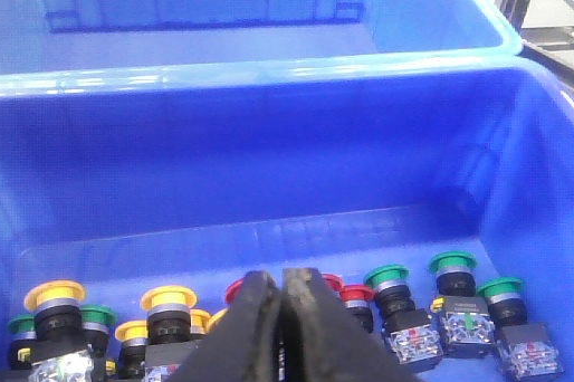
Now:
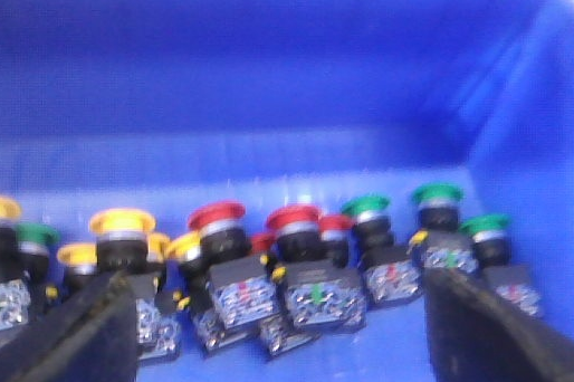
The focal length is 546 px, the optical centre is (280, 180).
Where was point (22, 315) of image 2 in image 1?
[86, 380]
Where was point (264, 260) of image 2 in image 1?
hidden
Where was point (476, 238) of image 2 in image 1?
[492, 300]
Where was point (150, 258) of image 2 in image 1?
[193, 330]
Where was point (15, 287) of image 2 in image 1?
[81, 356]
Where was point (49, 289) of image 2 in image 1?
[108, 362]
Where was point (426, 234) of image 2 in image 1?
[443, 298]
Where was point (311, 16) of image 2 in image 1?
[318, 114]
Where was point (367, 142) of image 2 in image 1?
[386, 220]
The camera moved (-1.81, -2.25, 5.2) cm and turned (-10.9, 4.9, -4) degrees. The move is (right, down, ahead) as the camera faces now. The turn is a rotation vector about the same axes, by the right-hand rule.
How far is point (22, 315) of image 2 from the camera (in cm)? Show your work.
Same point in image 1: (86, 380)
Lens distortion: small
Without the rotation = (86, 380) rotated by (10.9, -4.9, 4) degrees = (32, 258)
Disparity in y = 258 - 315 = -57 px
Pixels from centre = 258 - 180 = 78 px
Depth = (focal length * move down - pixels from centre * move ahead) / disparity = (546 * (-2.25) - 78 * 5.2) / (-57) = (-1228.5 - 405.6) / (-57) = -1634.1 / (-57) = 28.7 cm
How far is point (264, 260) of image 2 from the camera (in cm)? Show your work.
Same point in image 1: hidden, so can't triangulate
Depth by eye: about 33.3 cm
